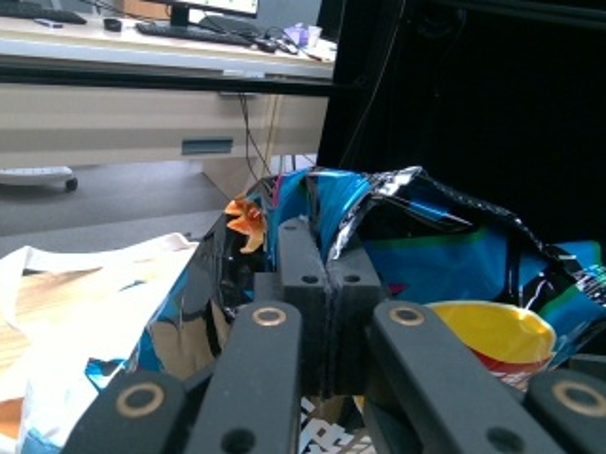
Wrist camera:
**Question:** Which one is more in the foreground, the spot at (489, 140) or the spot at (239, 184)?
**Answer:** The spot at (489, 140) is closest.

**Question:** How far is it from the spot at (529, 284) over to the spot at (461, 61) (centimetres)?
**Answer:** About 143 cm, straight-line.

**Question:** Let me know the depth of the spot at (461, 61). Use centimetres.
**Answer:** The spot at (461, 61) sits about 136 cm away.

